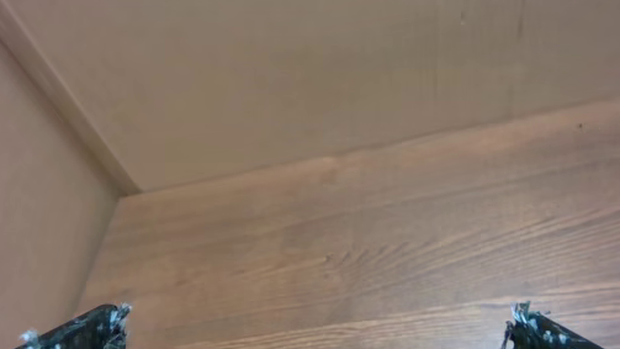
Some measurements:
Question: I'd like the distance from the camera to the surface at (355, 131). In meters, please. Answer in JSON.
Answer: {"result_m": 0.821}

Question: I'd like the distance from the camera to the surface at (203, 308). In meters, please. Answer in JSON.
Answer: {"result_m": 0.662}

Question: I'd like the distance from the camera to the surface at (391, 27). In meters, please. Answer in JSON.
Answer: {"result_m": 0.676}

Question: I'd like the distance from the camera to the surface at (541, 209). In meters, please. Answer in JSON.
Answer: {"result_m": 0.632}

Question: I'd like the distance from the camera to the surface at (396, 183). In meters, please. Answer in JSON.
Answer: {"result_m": 0.750}

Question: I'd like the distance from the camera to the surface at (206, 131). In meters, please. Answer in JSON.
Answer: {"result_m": 0.816}

